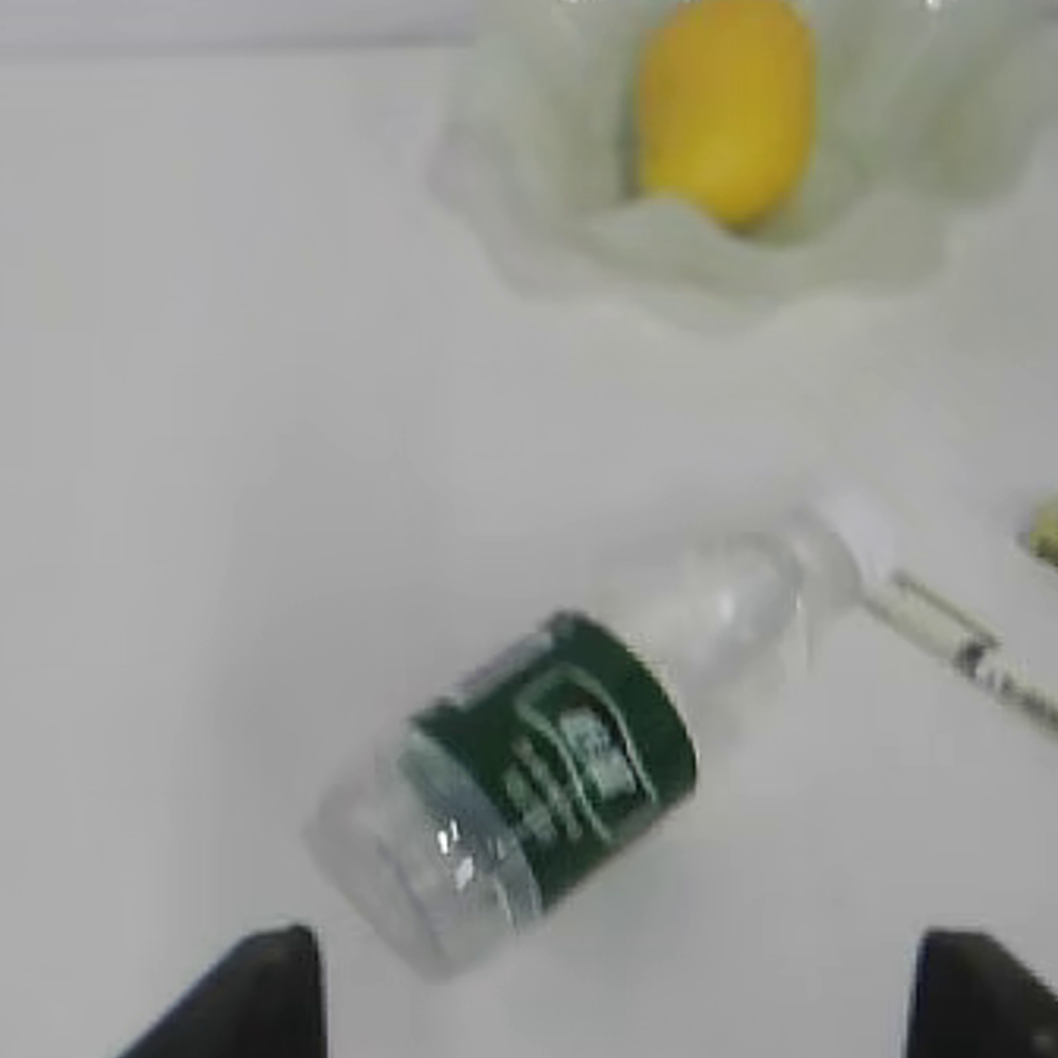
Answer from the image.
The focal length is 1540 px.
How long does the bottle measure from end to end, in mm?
177
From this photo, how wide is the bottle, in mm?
56
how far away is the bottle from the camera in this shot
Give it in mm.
368
